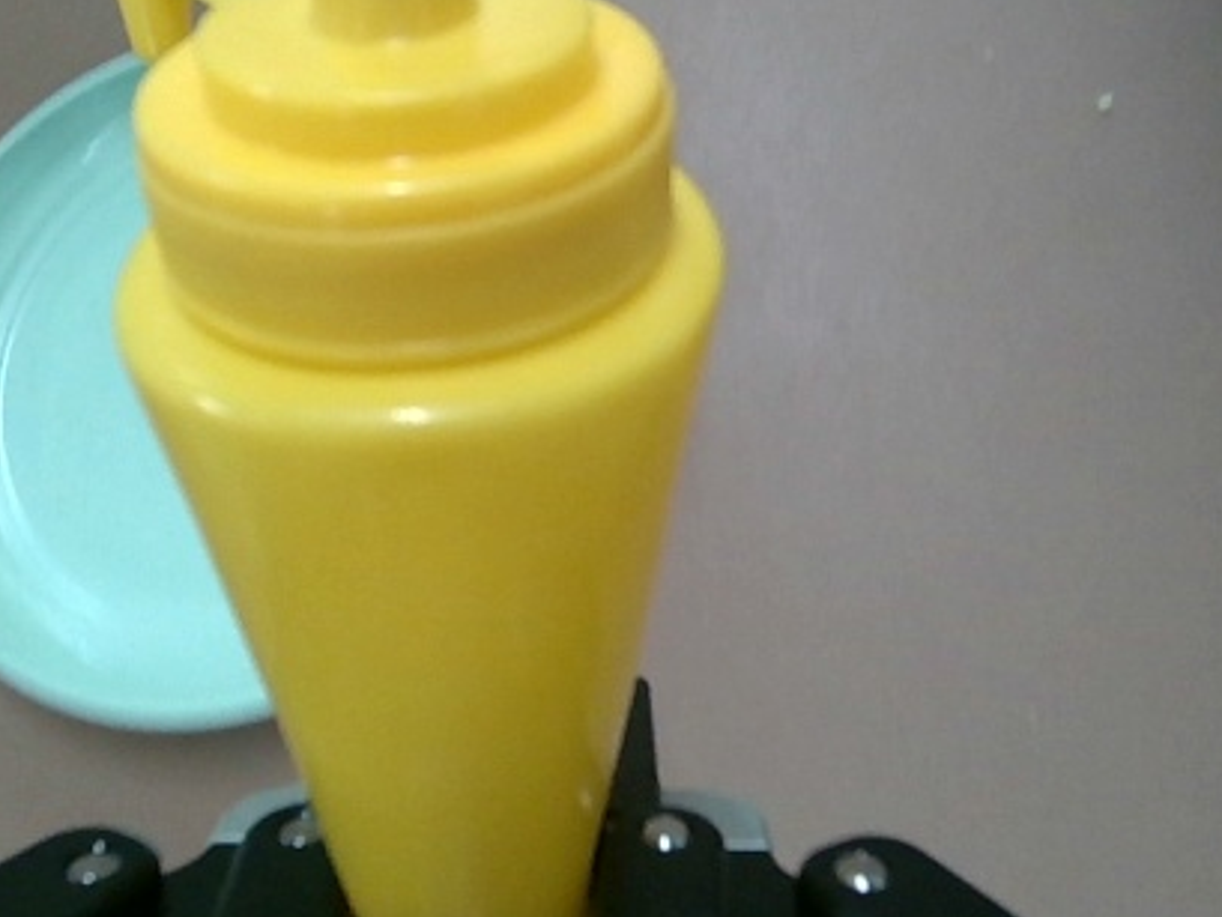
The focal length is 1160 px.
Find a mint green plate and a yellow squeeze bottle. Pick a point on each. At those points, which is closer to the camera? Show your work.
Mint green plate: pixel (40, 518), depth ≈ 32.9 cm
Yellow squeeze bottle: pixel (419, 294), depth ≈ 6.6 cm
Depths: 6.6 < 32.9
Answer: yellow squeeze bottle
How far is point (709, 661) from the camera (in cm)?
30.1
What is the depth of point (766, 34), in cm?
35.4
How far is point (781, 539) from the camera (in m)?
0.307
